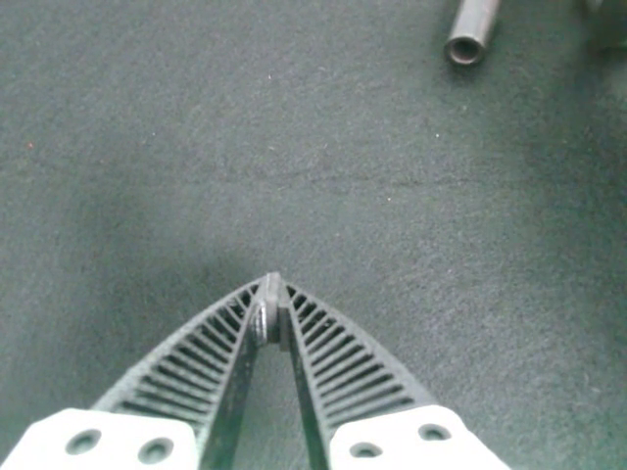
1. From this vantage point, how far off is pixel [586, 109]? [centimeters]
17.8 cm.
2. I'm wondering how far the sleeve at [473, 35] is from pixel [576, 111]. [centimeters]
5.1 cm.
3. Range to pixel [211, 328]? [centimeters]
10.2 cm.
